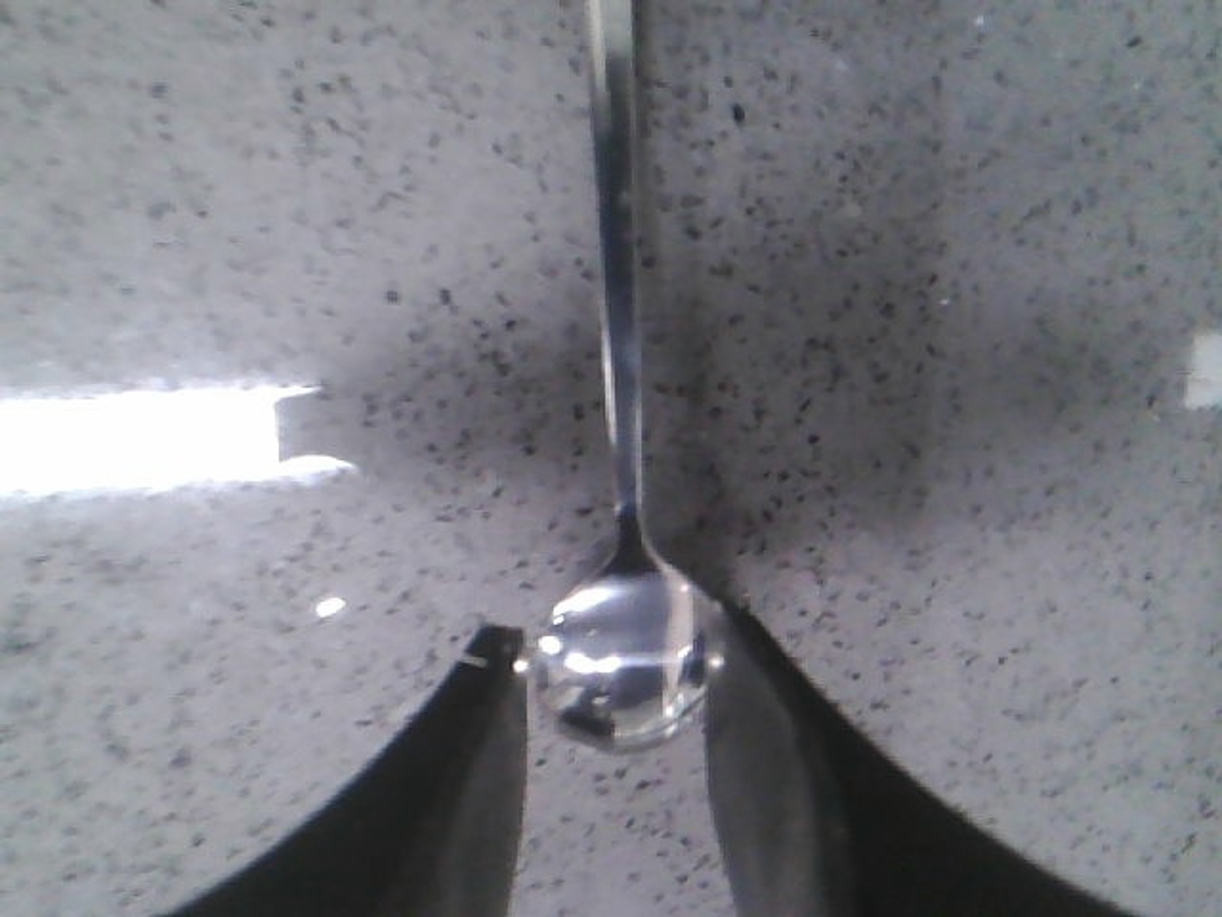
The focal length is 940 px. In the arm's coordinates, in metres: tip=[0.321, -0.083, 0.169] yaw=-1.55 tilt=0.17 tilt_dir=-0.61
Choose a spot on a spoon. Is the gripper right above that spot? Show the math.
Spoon: at (621, 648)
Going straight down, the gripper lands at: (592, 534)
Offset right in the picture ≈ 0.005 m
Offset up in the picture ≈ -0.022 m
Picture right, in the arm's axes = (cos(yaw), sin(yaw)) = (cos(-1.55), sin(-1.55)) = (0.021, -1.000)
Picture up, in the arm's axes = (-sin(yaw), cos(yaw)) = (1.000, 0.021)
Move = offset right × picture right + offset up × picture up = 0.005 × (0.021, -1.000) + (-0.022) × (1.000, 0.021) = (-0.022, -0.005) m
New position = tip + move = (0.321, -0.083) + (-0.022, -0.005) = (0.299, -0.088) m
Length of the move = √((-0.022)² + (-0.005)²) = 0.023 m
Lined up (within 0.02 m)? 0.023 ≥ 0.02, so no
